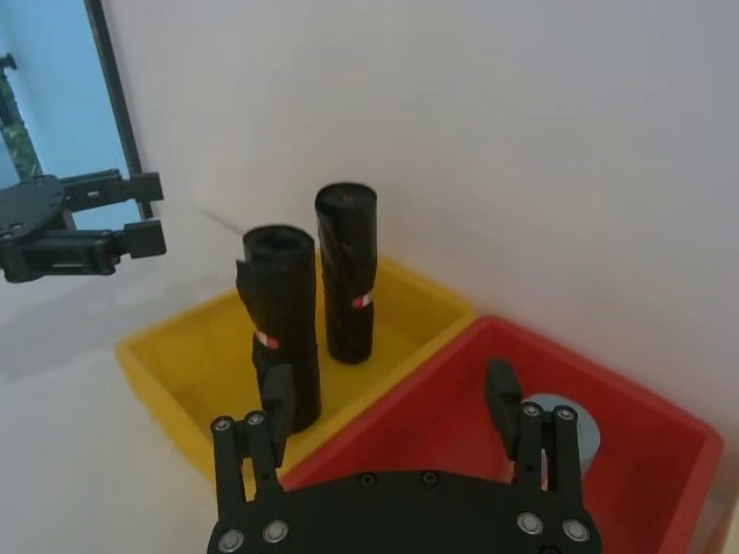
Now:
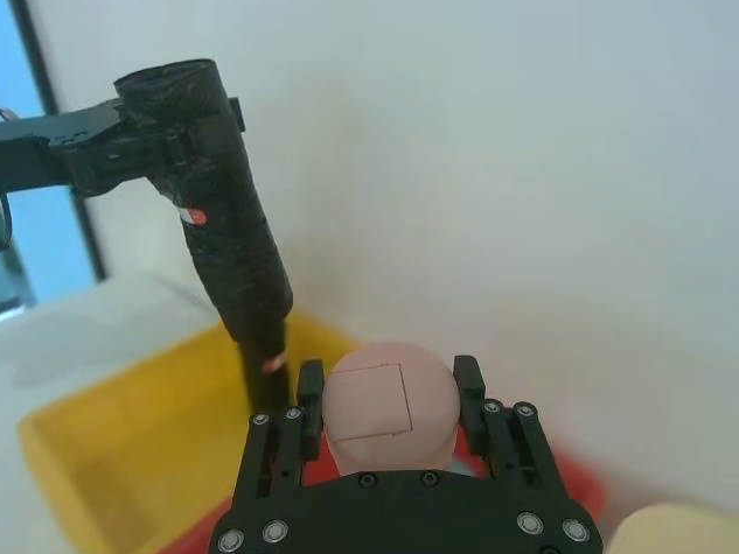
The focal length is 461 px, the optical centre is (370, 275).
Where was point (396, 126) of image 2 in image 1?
[525, 45]
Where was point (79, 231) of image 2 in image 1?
[127, 165]
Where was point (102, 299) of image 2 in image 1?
hidden
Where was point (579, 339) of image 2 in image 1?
[714, 283]
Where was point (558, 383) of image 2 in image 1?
[677, 329]
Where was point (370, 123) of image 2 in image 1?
[492, 41]
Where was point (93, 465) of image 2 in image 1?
[179, 393]
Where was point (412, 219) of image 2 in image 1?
[528, 151]
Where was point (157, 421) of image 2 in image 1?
[235, 354]
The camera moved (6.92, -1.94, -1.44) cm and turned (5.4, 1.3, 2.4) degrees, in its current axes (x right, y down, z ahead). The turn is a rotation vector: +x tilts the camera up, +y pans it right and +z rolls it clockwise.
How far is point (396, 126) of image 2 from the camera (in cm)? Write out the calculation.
Match in image 1: (525, 45)
Lens distortion: small
With the camera's turn undone = (525, 45) rotated by (-5.4, -1.3, -2.4) degrees = (499, 93)
Parallax in x = 499 - 396 = 103 px
Pixels from centre = 499 - 370 = 129 px
Depth = (focal length * move right - pixels from centre * move ahead) / parallax = (461 * 6.92 - 129 * (-1.44)) / 103 = (3190.12 - (-185.76)) / 103 = 3375.88 / 103 = 32.8 cm
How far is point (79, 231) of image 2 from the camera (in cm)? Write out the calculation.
Match in image 1: (127, 165)
Lens distortion: small
With the camera's turn undone = (127, 165) rotated by (-5.4, -1.3, -2.4) degrees = (114, 219)
Parallax in x = 114 - 79 = 35 px
Pixels from centre = 114 - 370 = -256 px
Depth = (focal length * move right - pixels from centre * move ahead) / parallax = (461 * 6.92 - (-256) * (-1.44)) / 35 = (3190.12 - 368.64) / 35 = 2821.48 / 35 = 80.6 cm
